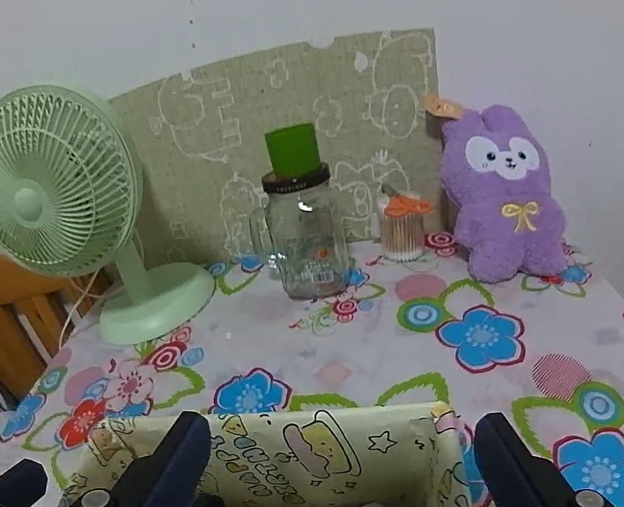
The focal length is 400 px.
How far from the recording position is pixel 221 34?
45.6 cm

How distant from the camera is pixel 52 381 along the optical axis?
40.5cm

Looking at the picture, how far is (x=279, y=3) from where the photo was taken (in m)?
0.434

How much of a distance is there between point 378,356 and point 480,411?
0.108m

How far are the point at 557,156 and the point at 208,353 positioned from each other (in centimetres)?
52.5

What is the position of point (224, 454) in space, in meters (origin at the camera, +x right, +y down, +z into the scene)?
(-0.048, 0.103, 0.186)

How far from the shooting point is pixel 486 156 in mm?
412

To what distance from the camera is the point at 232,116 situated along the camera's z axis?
19.96 inches

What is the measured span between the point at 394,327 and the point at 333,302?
0.085m

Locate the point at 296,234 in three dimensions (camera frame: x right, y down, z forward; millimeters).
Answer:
(-16, -20, 412)

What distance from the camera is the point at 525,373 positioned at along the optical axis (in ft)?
0.928

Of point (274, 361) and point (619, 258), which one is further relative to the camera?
point (619, 258)

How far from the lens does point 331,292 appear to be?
0.442 metres

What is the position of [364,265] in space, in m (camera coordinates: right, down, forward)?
(0.065, 0.014, 0.495)

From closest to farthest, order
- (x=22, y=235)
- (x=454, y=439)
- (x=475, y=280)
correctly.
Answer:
(x=454, y=439)
(x=22, y=235)
(x=475, y=280)

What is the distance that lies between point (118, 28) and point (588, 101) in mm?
659

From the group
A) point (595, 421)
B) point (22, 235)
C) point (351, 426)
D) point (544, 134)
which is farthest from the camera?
point (544, 134)

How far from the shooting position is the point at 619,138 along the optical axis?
0.452m

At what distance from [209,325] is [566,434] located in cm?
37.9

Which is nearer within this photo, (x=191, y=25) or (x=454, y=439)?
(x=454, y=439)

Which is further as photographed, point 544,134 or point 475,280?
point 544,134

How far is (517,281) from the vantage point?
0.401 m

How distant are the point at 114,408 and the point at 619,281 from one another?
2.563 ft
